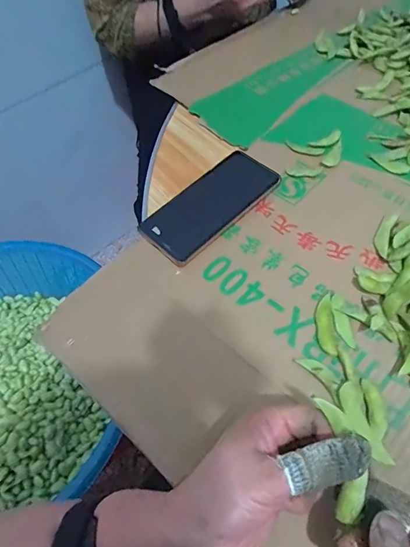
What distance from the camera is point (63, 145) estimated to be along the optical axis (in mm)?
1070

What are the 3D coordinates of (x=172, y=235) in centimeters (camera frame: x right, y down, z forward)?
(-3.5, -4.1, 42.6)

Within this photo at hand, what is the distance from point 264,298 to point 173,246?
4.32 inches

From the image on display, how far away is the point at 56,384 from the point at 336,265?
14.88 inches

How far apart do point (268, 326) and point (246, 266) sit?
0.230 feet

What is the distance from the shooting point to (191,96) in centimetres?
65.0

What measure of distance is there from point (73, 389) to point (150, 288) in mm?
226

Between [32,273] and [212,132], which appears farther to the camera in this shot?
[32,273]

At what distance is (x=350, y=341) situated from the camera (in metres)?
0.362

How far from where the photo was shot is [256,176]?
468 millimetres

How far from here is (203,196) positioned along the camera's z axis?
447mm

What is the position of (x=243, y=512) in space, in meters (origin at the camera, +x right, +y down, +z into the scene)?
(0.023, 0.142, 0.234)

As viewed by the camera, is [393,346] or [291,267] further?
[291,267]

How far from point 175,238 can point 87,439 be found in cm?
28.8

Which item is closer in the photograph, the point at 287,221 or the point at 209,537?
the point at 209,537

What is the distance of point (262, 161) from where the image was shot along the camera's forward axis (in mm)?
482

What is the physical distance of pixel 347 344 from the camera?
0.362 metres

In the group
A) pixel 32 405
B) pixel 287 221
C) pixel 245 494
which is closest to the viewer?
pixel 245 494

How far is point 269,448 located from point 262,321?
0.470 feet

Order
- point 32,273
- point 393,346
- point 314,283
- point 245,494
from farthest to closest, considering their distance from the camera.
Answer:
point 32,273 > point 314,283 > point 393,346 > point 245,494

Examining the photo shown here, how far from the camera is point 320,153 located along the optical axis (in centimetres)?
48.8

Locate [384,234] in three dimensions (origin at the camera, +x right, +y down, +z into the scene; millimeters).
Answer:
(188, -41, 414)

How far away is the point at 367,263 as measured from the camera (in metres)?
0.405
